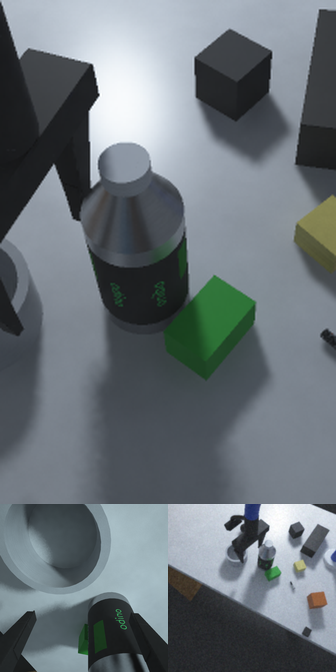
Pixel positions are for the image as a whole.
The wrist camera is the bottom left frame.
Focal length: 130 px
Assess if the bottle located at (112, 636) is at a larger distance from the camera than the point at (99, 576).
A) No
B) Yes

A

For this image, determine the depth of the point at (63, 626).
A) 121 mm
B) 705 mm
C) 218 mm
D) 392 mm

C

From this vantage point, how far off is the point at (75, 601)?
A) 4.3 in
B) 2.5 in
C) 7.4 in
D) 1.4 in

C

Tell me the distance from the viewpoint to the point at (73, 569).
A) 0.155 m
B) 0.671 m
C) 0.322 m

A

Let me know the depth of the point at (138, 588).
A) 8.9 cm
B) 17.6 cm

B

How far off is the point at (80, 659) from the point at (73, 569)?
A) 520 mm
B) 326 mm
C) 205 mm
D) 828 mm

C

